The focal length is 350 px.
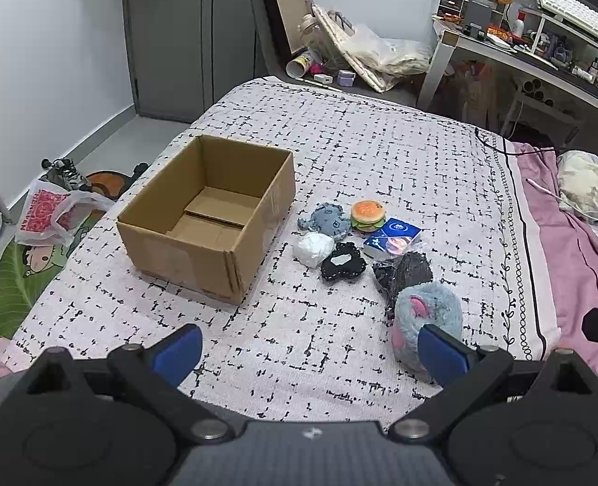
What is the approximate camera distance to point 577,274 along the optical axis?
0.44m

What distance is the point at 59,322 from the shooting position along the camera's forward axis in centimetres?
34.1

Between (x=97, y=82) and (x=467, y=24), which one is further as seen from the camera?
(x=97, y=82)

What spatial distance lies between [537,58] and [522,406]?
1.04 metres

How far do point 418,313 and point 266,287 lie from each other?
184 millimetres

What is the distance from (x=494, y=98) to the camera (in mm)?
962

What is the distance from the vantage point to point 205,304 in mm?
399

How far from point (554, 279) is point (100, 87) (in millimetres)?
1796

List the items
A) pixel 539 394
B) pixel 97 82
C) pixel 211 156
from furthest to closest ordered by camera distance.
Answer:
pixel 97 82
pixel 211 156
pixel 539 394

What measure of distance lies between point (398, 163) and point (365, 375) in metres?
0.41

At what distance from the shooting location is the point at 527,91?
2.924 ft

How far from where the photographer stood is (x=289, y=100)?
763mm

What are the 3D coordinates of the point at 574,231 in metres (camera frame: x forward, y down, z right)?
(0.510, -0.023, 0.526)

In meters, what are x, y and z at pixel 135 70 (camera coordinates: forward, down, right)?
(1.476, -0.883, -0.845)

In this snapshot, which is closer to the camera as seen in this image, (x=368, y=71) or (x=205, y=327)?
(x=205, y=327)

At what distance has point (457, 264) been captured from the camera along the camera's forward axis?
0.44 m

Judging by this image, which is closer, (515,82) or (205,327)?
(205,327)

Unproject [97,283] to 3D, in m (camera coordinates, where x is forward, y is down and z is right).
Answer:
(0.388, 0.052, -0.258)

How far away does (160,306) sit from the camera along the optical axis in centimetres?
39.1

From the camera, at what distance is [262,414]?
0.30 meters

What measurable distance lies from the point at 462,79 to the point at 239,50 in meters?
0.90

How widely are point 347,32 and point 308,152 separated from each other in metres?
0.62

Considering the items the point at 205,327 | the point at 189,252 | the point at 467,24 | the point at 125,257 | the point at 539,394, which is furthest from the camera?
the point at 467,24
